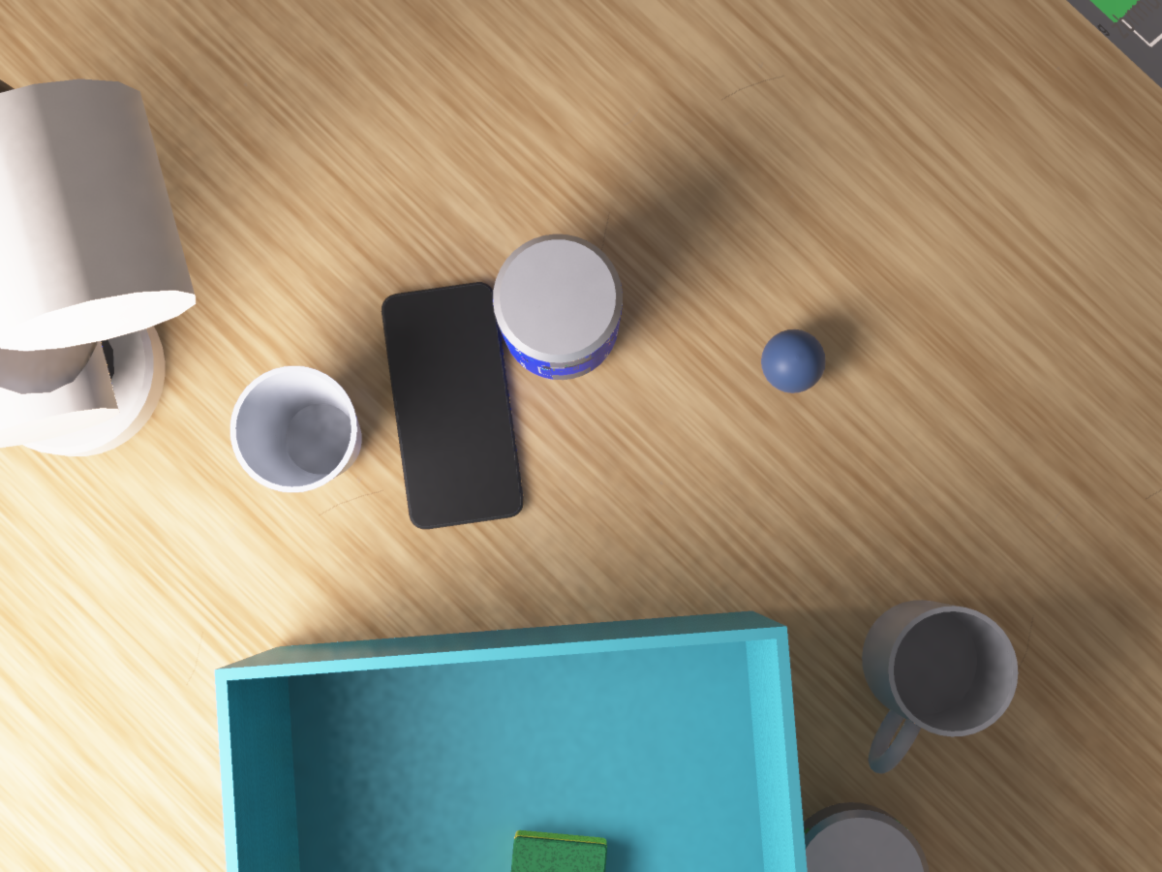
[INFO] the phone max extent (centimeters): 15
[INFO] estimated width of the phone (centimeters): 7
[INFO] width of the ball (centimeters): 4
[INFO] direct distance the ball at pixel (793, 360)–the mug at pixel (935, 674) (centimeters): 22
